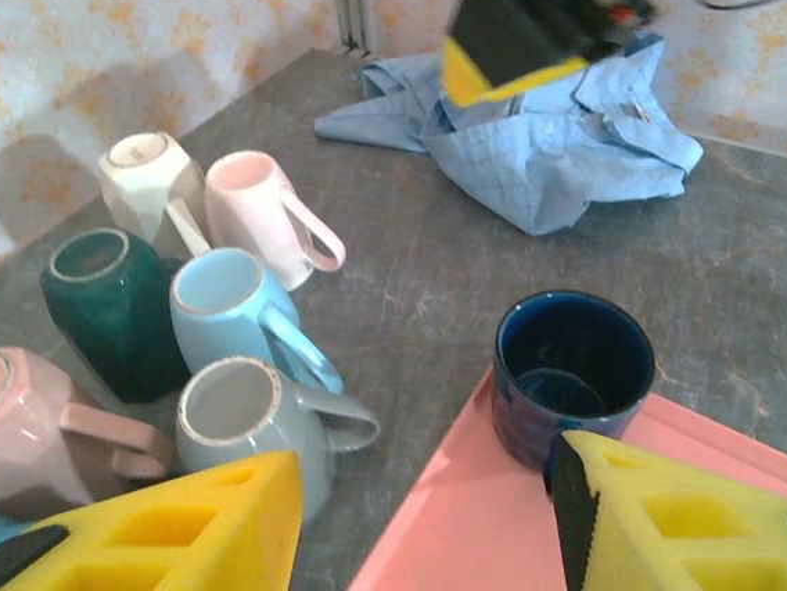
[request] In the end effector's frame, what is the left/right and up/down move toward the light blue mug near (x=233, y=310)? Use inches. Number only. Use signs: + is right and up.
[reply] (-4.4, -3.7)
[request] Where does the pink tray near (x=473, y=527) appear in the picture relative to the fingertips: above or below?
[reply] Below
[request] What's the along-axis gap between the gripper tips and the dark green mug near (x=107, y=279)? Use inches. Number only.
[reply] 8.6
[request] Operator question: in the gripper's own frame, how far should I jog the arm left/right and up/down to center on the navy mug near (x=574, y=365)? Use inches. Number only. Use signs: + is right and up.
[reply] (4.0, -6.1)
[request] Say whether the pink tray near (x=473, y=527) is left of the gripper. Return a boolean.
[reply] False
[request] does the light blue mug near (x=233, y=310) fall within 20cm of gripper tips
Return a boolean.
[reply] False
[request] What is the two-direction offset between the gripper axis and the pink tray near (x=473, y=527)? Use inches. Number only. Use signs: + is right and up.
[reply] (1.1, -8.4)
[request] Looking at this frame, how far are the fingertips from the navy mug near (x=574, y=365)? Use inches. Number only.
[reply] 11.8
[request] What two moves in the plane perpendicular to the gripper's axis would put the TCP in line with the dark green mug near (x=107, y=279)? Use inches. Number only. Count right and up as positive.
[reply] (-7.6, -3.3)
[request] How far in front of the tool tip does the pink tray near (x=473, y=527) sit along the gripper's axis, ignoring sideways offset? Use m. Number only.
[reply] 0.153
